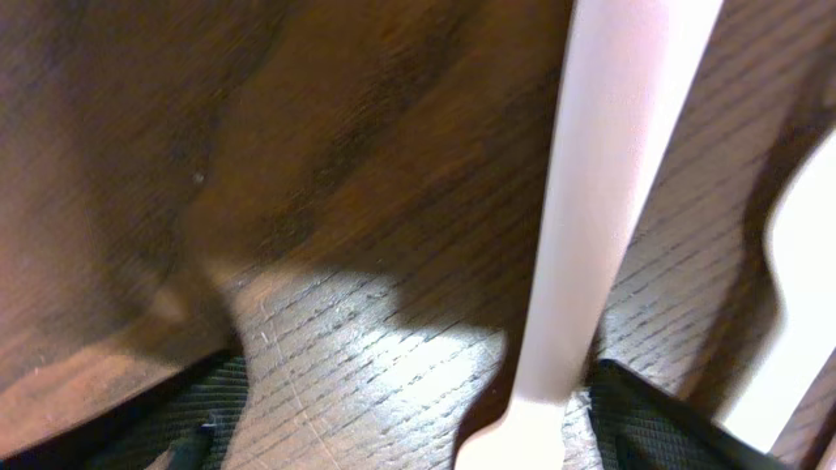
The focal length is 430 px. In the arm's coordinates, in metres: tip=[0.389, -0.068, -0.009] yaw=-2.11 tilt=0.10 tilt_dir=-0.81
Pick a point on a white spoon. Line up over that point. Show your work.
White spoon: at (636, 38)
Spot straight below the gripper: (412, 376)
Error right in the picture: about 0.038 m
Error up in the picture: about 0.071 m
Picture right, in the arm's axes = (cos(yaw), sin(yaw)) = (cos(-2.11), sin(-2.11)) = (-0.513, -0.858)
Picture up, in the arm's axes = (-sin(yaw), cos(yaw)) = (0.858, -0.513)
Move = error right * picture right + error up * picture up = 0.038 * (-0.513, -0.858) + 0.071 * (0.858, -0.513) = (0.041, -0.069) m
New position = tip + move = (0.389, -0.068) + (0.041, -0.069) = (0.430, -0.137) m
Length of the move = sqrt(0.041^2 + (-0.069)^2) = 0.080 m
Lined up to begin with (within 0.02 m)? 0.080 >= 0.02, so no
